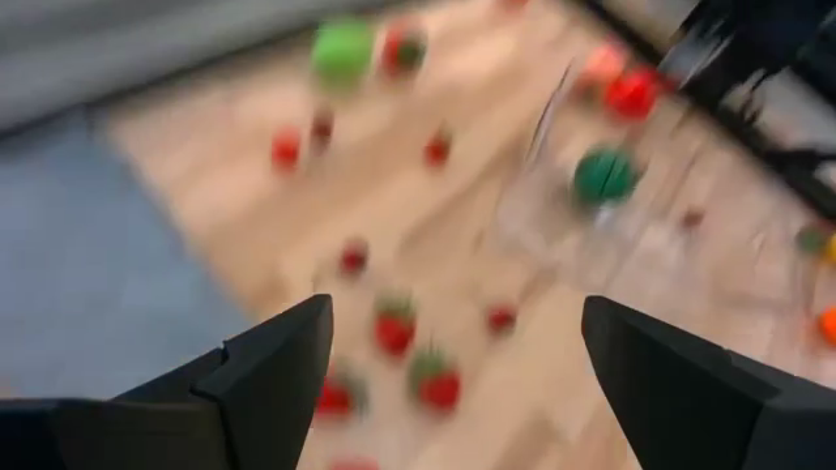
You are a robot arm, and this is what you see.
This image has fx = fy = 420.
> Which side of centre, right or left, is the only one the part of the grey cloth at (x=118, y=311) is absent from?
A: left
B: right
B: right
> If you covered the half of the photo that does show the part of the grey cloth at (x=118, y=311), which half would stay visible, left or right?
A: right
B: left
A: right
